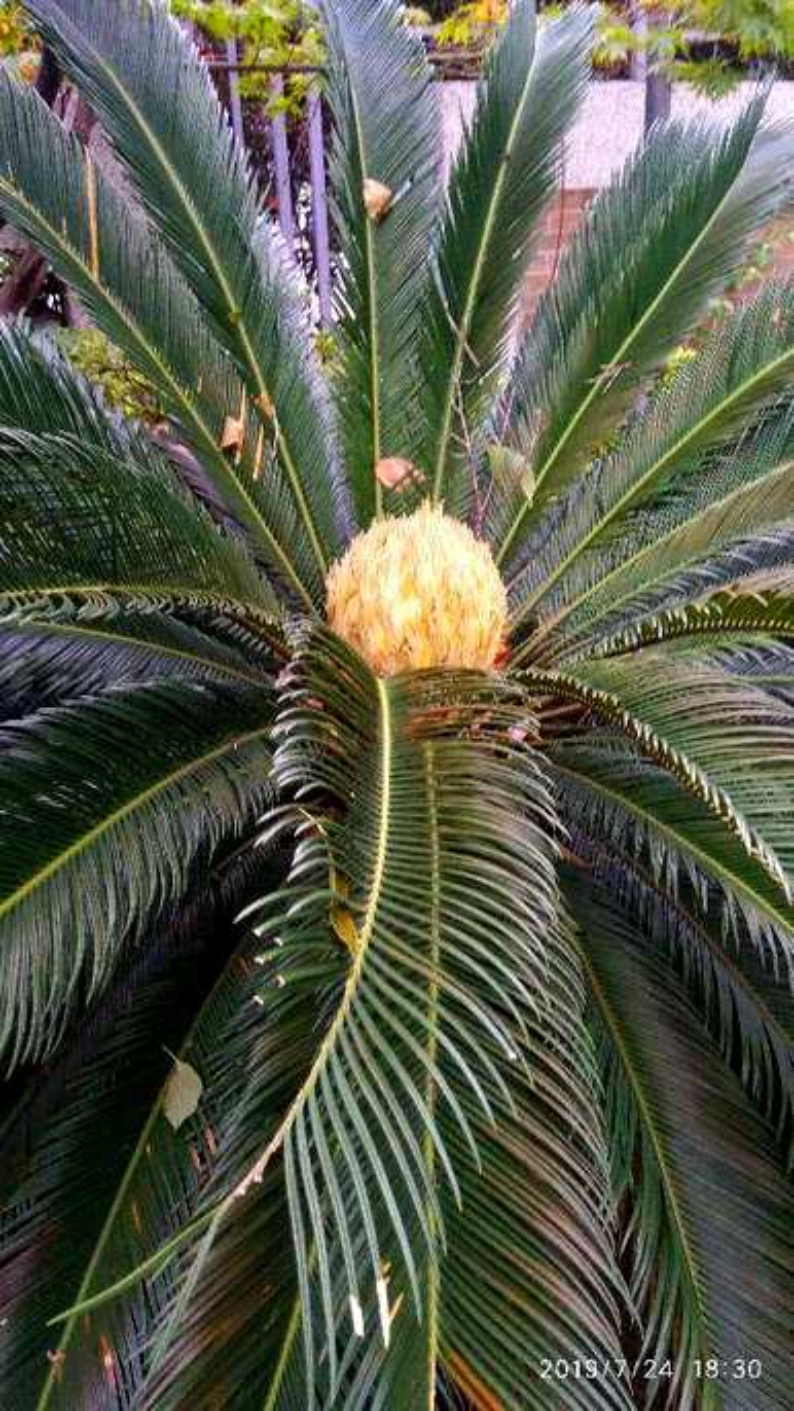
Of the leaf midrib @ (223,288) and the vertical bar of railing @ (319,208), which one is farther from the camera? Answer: the vertical bar of railing
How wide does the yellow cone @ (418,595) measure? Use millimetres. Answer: about 251 mm
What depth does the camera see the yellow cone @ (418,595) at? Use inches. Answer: about 92.1 in
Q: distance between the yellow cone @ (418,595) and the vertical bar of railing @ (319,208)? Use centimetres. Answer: about 273.2 cm
